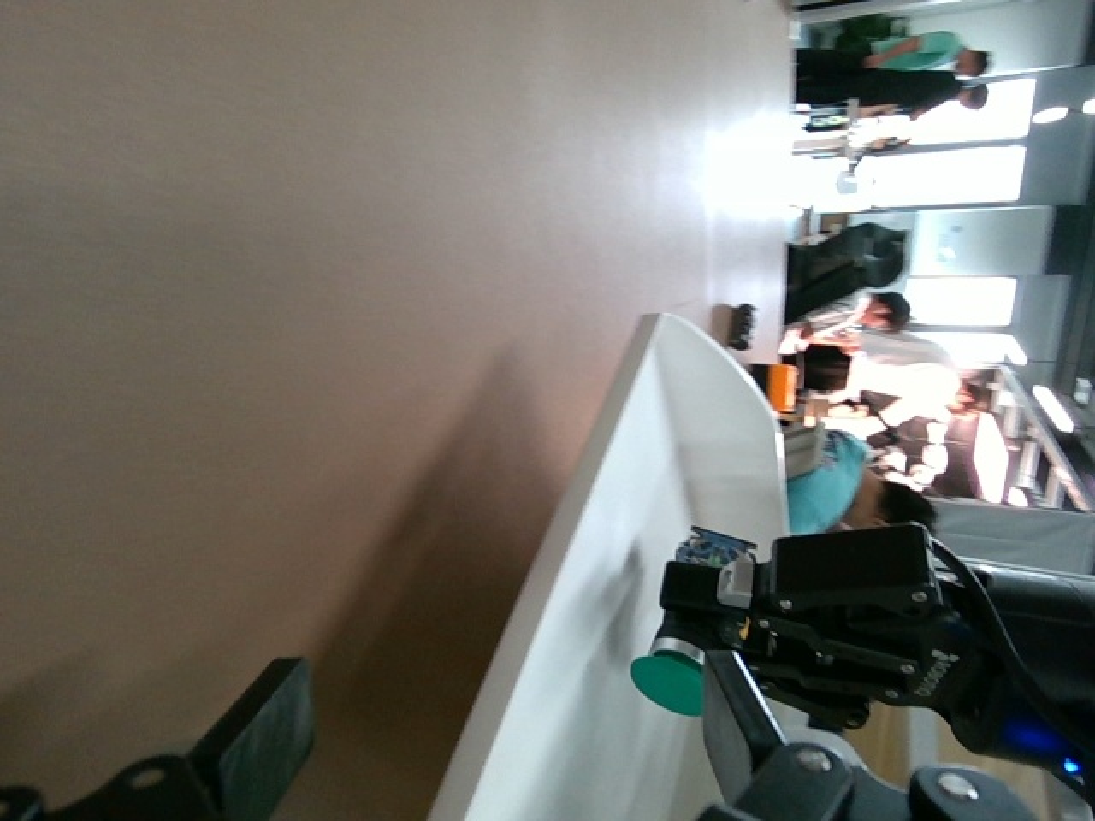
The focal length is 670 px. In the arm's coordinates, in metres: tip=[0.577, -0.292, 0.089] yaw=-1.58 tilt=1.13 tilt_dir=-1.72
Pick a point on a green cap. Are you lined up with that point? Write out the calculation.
Green cap: at (668, 676)
Where the gripper would land if it went straight down: (255, 599)
Gap right in the picture ≈ 0.133 m
Gap up in the picture ≈ -0.082 m
Picture right, in the arm's axes = (cos(yaw), sin(yaw)) = (cos(-1.58), sin(-1.58)) = (-0.009, -1.000)
Picture up, in the arm's axes = (-sin(yaw), cos(yaw)) = (1.000, -0.009)
Move = gap right * picture right + gap up * picture up = 0.133 * (-0.009, -1.000) + (-0.082) * (1.000, -0.009) = (-0.083, -0.132) m
Goal = tip + move = (0.577, -0.292) + (-0.083, -0.132) = (0.494, -0.424) m
Length of the move = sqrt((-0.083)^2 + (-0.132)^2) = 0.156 m
Lined up (within 0.02 m)? 0.156 >= 0.02, so no
